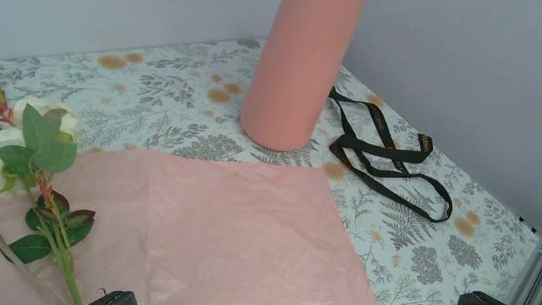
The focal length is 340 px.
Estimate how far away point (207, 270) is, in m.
0.38
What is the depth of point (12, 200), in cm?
35.8
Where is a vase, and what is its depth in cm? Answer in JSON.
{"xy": [314, 23], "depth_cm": 40.1}
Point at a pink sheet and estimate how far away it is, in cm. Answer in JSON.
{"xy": [218, 238], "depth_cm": 41.4}
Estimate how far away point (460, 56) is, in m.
0.70
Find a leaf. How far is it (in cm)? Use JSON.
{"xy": [15, 154], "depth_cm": 34.5}
